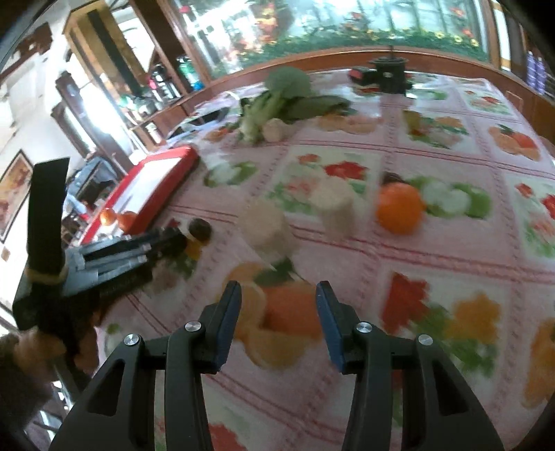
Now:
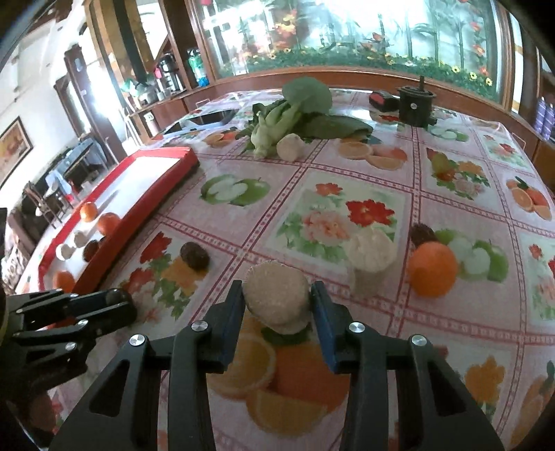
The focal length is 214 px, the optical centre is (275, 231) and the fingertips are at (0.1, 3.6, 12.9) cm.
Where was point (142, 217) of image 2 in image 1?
[155, 209]
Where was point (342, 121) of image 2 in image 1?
[321, 100]
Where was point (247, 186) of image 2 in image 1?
[241, 168]
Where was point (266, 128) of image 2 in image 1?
[252, 118]
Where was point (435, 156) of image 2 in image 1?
[411, 116]
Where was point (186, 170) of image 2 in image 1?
[189, 165]
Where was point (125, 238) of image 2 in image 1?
[142, 229]
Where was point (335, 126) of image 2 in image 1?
[315, 105]
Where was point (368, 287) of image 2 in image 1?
[340, 231]
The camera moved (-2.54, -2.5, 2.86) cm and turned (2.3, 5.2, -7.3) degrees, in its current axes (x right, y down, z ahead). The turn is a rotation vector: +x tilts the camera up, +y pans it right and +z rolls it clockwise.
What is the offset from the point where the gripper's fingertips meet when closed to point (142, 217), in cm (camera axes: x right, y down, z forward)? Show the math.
Match in image 1: (155, 209)
Lens distortion: too large to triangulate
Estimated depth: about 20.4 cm
Right of the camera: about -14.9 cm
Down from the camera: about -1.6 cm
Offset = (right, down, depth) - fingertips = (-14.9, -1.6, 20.4) - (0.1, 3.6, 12.9) = (-15.0, -5.2, 7.5) cm
Between the fingers? no
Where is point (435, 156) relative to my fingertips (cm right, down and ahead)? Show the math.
Match in image 1: (411, 116)
Lens distortion: too large to triangulate
Estimated depth: about 17.8 cm
Right of the camera: about 17.8 cm
Down from the camera: about -8.3 cm
Offset = (right, down, depth) - fingertips = (17.8, -8.3, 17.8) - (0.1, 3.6, 12.9) = (17.7, -11.9, 4.9) cm
Between the fingers? no
